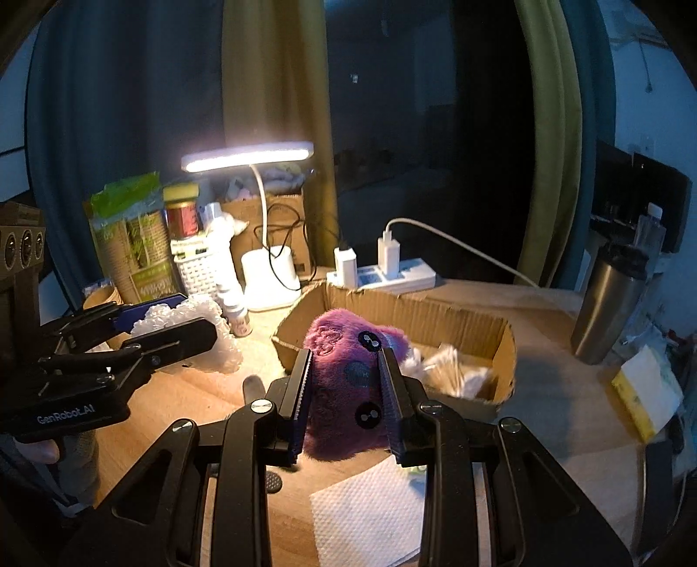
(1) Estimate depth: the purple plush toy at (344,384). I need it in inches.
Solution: Looks like 4.2 inches.
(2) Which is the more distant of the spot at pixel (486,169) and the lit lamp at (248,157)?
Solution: It's the spot at pixel (486,169).
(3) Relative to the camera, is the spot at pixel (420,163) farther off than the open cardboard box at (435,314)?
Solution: yes
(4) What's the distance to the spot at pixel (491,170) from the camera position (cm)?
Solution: Roughly 74.6 centimetres from the viewpoint.
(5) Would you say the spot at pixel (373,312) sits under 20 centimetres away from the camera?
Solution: no
